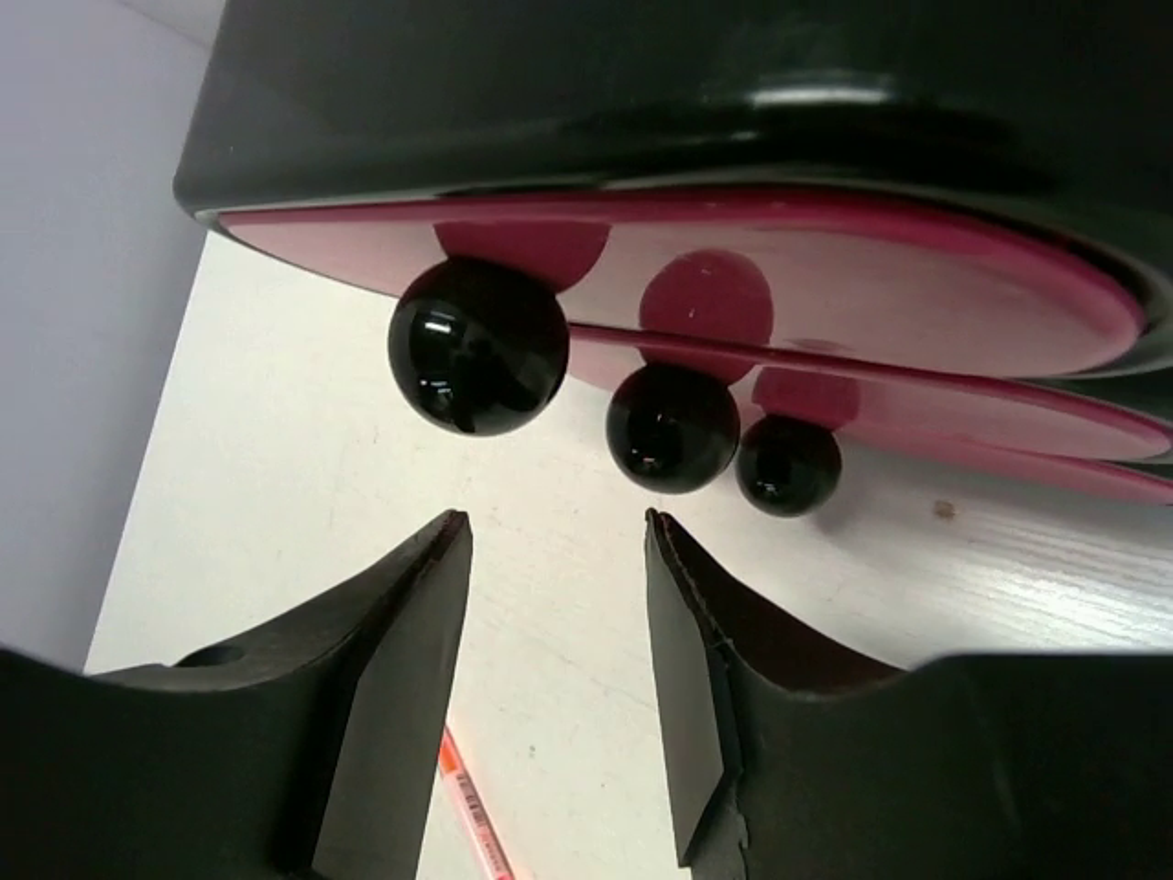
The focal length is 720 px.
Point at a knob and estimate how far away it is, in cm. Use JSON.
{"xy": [479, 340], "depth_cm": 10.7}
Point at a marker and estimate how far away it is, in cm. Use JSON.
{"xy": [453, 774], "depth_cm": 32.6}
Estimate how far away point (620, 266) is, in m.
0.096
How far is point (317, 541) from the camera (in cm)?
44.6
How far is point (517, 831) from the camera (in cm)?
29.4
